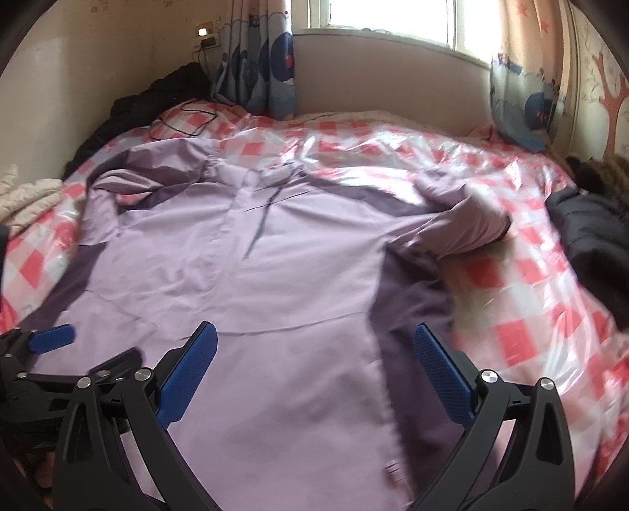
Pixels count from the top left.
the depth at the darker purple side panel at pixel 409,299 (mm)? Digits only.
227
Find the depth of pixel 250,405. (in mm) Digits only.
153
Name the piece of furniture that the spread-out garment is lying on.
The garment is lying on a bed.
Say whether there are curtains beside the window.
Yes, there are curtains beside the window.
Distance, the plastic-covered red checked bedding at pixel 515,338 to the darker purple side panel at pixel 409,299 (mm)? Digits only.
154
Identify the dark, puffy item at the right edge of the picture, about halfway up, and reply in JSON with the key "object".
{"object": "black puffy quilted garment"}
